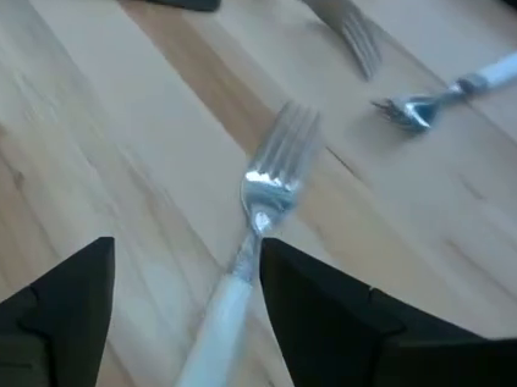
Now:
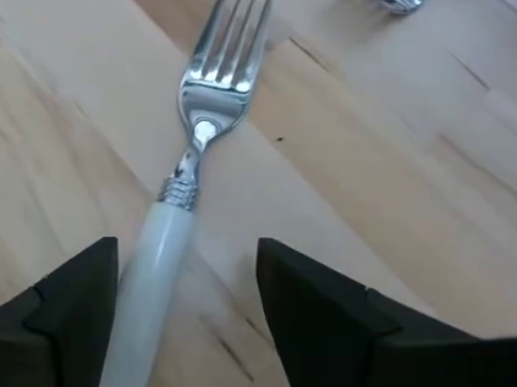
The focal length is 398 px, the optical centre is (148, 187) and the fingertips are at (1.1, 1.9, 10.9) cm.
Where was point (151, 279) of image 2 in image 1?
[220, 334]
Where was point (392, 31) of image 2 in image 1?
[408, 147]
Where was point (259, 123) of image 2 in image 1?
[303, 216]
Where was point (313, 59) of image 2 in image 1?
[345, 168]
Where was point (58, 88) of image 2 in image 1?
[152, 177]
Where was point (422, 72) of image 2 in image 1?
[431, 184]
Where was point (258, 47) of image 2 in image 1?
[305, 155]
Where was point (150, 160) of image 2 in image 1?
[220, 239]
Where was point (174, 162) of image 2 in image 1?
[238, 242]
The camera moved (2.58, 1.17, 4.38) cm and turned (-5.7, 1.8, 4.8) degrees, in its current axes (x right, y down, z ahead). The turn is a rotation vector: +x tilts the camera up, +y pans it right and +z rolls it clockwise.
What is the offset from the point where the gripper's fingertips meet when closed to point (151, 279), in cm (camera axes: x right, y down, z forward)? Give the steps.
In image 1: (220, 334)
Lens distortion: small
Corrected for the turn = (220, 334) rotated by (5.7, -1.8, -4.8) degrees = (215, 284)
Shift in x = 215 - 151 = 64 px
Pixels from centre = 215 - 148 = 67 px
Depth = (focal length × move right - pixels from centre × move ahead) / shift = (398 × 2.58 - 67 × 4.38) / 64 = (1026.84 - 293.46) / 64 = 733.38 / 64 = 11.5 cm
Right of the camera = (x - centre x) × depth / focal length = (151 - 148) × 11.5 / 398 = 0.1 cm
Down from the camera = (y - centre y) × depth / focal length = (279 - 187) × 11.5 / 398 = 2.7 cm
Offset = (right, down, depth) - fingertips = (0.1, 2.7, 11.5) - (1.1, 1.9, 10.9) = (-1.0, 0.8, 0.6) cm
Would the fingertips close on that exact spot? yes
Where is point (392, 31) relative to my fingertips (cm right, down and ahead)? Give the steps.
In image 1: (408, 147)
Lens distortion: small
Corrected for the turn = (408, 147) rotated by (5.7, -1.8, -4.8) degrees = (389, 86)
Shift in y = 86 - 31 = 55 px
Pixels from centre = 86 - 187 = -101 px
Depth = (focal length × move down - pixels from centre × move ahead) / shift = (398 × 1.17 - (-101) × 4.38) / 55 = (465.66 - (-442.38)) / 55 = 908.04 / 55 = 16.5 cm
Right of the camera ≈ 10.3 cm
Down from the camera ≈ -6.6 cm
Offset = (right, down, depth) - fingertips = (10.3, -6.6, 16.5) - (1.1, 1.9, 10.9) = (9.2, -8.5, 5.6) cm
Would the fingertips close on that exact spot? no
